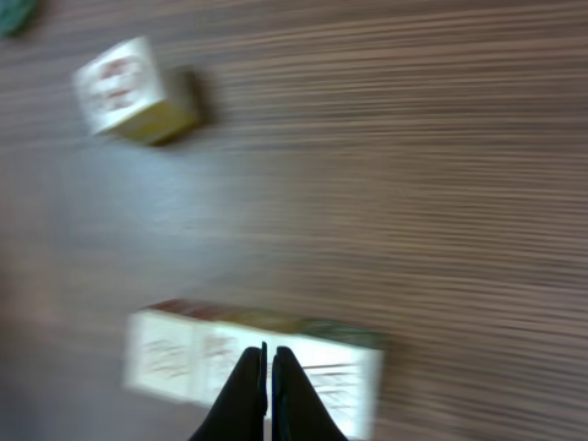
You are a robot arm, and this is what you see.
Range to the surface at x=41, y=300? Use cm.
approx. 19.6 cm
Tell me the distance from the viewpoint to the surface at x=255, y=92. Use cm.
approx. 17.1 cm
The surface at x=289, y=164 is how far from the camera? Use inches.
approx. 6.5 in
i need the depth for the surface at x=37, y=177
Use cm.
approx. 19.9 cm
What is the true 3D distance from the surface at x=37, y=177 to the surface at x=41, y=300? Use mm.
approx. 65 mm
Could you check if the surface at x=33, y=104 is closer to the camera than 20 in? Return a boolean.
true
